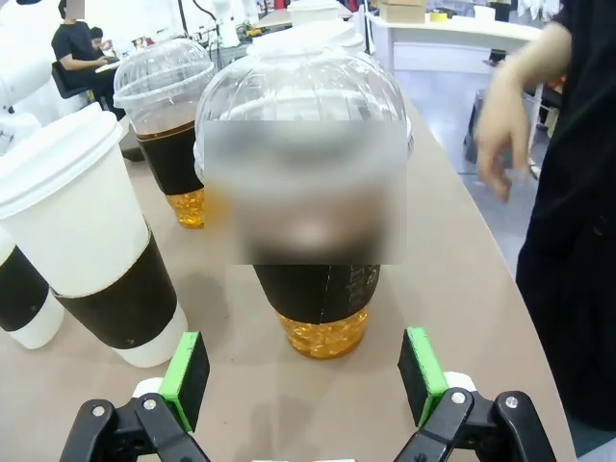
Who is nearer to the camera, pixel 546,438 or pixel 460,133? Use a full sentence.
Of pixel 546,438 and pixel 460,133, the camera is closer to pixel 546,438.
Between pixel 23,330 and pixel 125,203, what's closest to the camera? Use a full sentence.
Between pixel 23,330 and pixel 125,203, the one closer to the camera is pixel 125,203.
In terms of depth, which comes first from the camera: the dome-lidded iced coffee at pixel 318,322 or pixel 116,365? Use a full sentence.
Out of the dome-lidded iced coffee at pixel 318,322 and pixel 116,365, closest to the camera is the dome-lidded iced coffee at pixel 318,322.
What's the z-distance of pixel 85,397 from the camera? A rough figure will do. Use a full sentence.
From the lens, pixel 85,397 is about 20 cm away.
